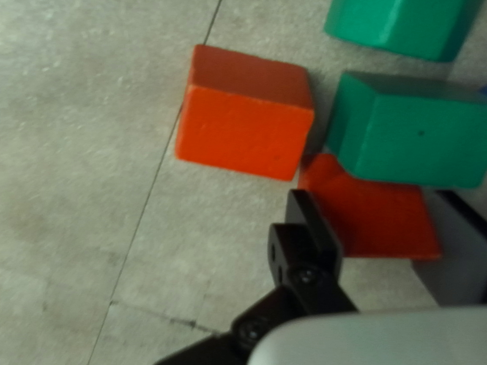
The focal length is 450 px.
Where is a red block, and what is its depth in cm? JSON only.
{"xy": [385, 227], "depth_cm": 15.0}
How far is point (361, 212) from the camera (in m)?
0.153
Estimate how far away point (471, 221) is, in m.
0.131
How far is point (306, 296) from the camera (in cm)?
10.7
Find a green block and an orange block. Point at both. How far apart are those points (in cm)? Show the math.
Green block: pixel (423, 143), depth ~ 13.3 cm
Orange block: pixel (242, 134), depth ~ 14.0 cm
Difference in the image plane ~ 5.3 cm
Depth difference = 14.0 - 13.3 = 0.7 cm
Distance = sqrt(difference in the image plane**2 + depth difference**2) = sqrt(5.3**2 + 0.7**2) = 5.3 cm
